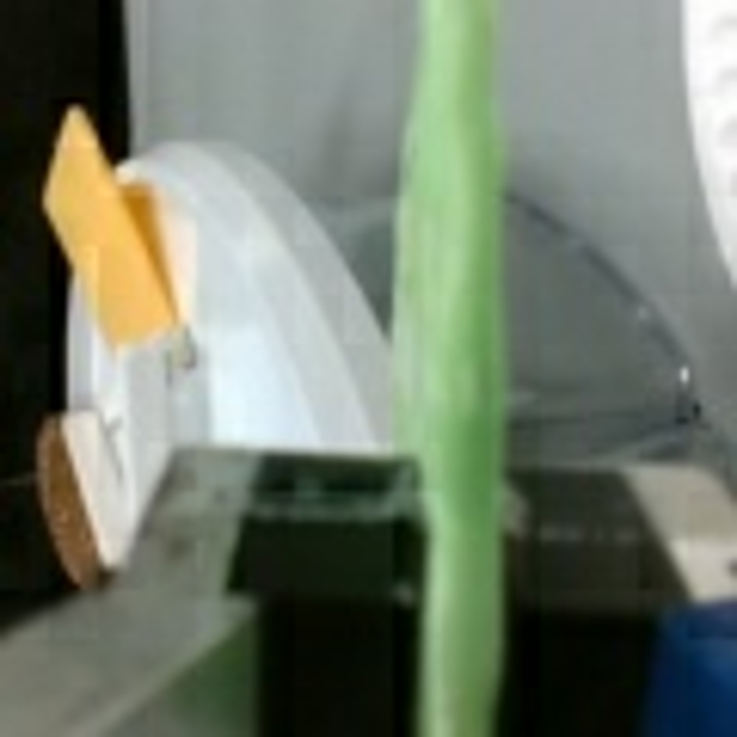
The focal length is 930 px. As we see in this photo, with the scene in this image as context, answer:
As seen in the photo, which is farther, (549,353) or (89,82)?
(89,82)

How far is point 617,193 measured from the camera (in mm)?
222

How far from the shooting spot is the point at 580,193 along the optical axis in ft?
0.763

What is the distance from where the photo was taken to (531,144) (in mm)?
246

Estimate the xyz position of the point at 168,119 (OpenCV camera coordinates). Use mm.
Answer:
(-118, -143, 483)

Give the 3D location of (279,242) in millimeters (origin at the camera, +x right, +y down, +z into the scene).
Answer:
(-22, -29, 175)

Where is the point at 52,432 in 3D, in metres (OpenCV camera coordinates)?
(-0.137, 0.014, 0.371)

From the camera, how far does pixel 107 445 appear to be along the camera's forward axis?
11.77 inches

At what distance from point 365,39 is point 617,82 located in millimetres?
119

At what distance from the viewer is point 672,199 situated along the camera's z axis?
0.686 ft

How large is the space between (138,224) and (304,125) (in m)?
0.128

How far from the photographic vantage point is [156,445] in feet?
0.770

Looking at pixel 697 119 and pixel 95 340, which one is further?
pixel 95 340

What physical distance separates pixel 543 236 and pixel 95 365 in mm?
175

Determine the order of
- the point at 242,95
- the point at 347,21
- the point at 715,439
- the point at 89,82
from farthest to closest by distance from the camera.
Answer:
the point at 89,82 → the point at 242,95 → the point at 347,21 → the point at 715,439

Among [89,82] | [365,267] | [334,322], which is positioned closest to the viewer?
[334,322]

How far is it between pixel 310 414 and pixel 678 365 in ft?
0.309

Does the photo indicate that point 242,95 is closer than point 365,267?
No

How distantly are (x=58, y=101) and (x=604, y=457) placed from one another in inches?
19.92

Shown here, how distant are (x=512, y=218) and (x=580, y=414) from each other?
66 mm

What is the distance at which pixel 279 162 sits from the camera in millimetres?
378

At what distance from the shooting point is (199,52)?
0.437 m

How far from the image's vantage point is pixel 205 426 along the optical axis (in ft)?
0.775
